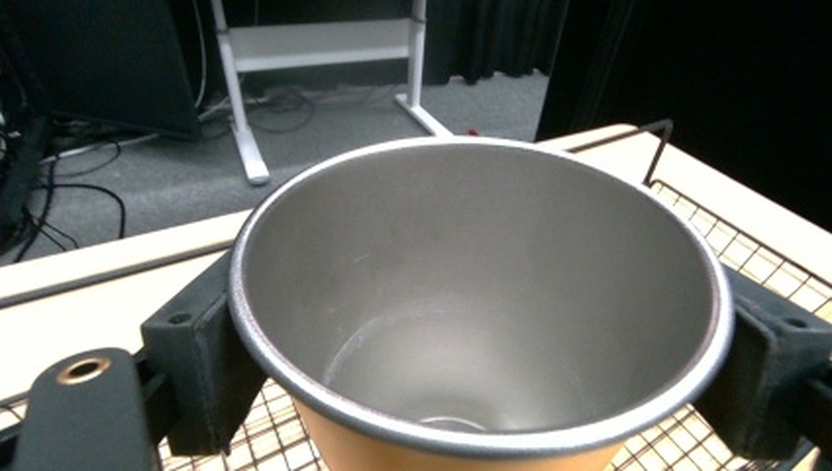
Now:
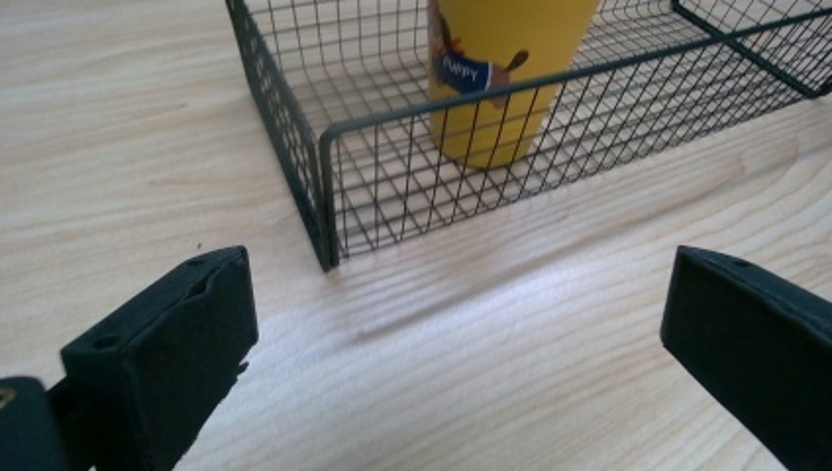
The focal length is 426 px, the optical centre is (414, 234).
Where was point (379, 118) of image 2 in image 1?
moved
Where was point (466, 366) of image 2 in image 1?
out of view
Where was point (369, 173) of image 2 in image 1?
out of view
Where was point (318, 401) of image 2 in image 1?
out of view
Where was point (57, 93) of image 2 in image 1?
out of view
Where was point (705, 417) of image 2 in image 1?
out of view
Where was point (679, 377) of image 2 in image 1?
out of view
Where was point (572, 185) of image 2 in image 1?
out of view
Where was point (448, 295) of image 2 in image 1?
out of view
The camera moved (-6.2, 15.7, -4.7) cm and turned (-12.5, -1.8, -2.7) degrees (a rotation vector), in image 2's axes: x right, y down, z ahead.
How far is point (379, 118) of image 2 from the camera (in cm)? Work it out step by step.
Match in image 1: it moved, so can't triangulate
Depth ≈ 13.2 cm
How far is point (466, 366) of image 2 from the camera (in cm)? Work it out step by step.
Match in image 1: out of view, so can't triangulate
Depth ≈ 17.3 cm
